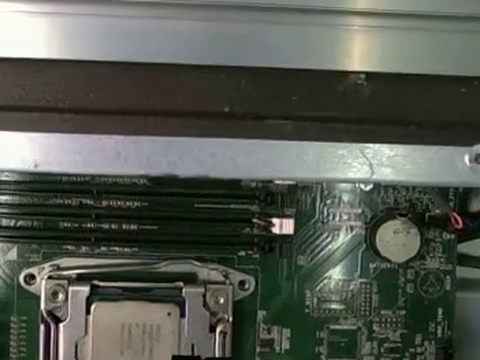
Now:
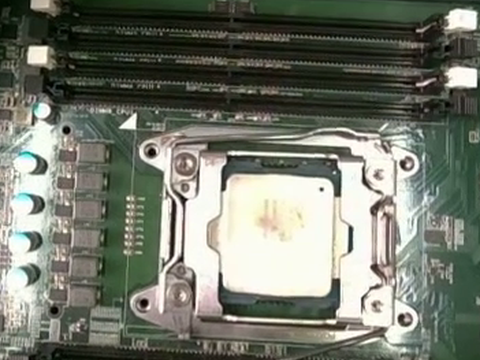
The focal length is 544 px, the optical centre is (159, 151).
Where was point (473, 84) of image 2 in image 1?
[291, 231]
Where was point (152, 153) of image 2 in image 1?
[31, 280]
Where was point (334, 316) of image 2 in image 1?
out of view
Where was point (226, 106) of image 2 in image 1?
[91, 241]
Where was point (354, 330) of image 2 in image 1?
out of view
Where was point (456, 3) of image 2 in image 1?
hidden
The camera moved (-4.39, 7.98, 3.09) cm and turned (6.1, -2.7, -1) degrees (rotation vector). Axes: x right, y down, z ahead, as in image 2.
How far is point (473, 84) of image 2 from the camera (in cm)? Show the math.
Same point in image 1: (291, 231)
Lens distortion: small
Without the rotation = (291, 231) rotated by (-6.1, 2.7, 1) degrees = (320, 295)
Disparity in y = 295 − 84 = 211 px
Pixels from centre = 295 − 151 = 144 px
Depth = (focal length × move down − pixels from centre × move ahead) / disparity = (544 × 7.98 − 144 × 3.09) / 211 = (4341.12 − 444.96) / 211 = 3896.16 / 211 = 18.5 cm
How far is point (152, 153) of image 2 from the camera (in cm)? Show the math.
Same point in image 1: (31, 280)
Lens distortion: small
Without the rotation = (31, 280) rotated by (-6.1, 2.7, 1) degrees = (51, 339)
Disparity in y = 339 − 153 = 186 px
Pixels from centre = 339 − 151 = 188 px
Depth = (focal length × move down − pixels from centre × move ahead) / disparity = (544 × 7.98 − 188 × 3.09) / 186 = (4341.12 − 580.92) / 186 = 3760.2 / 186 = 20.2 cm
